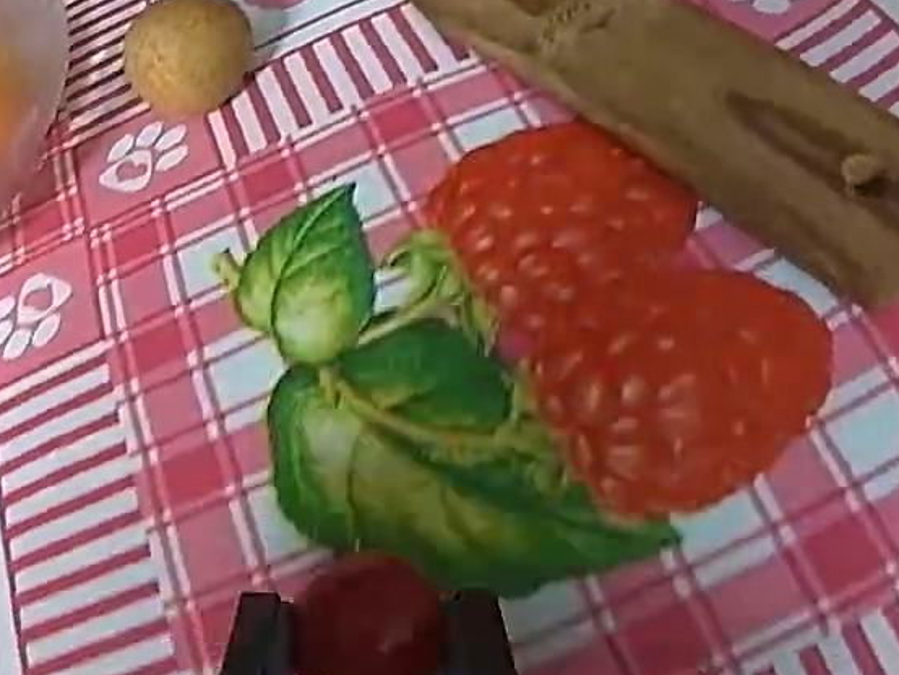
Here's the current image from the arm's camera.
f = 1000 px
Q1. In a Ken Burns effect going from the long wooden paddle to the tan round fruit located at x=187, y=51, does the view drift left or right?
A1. left

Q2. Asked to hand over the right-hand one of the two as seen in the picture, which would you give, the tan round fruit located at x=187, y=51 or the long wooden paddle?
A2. the long wooden paddle

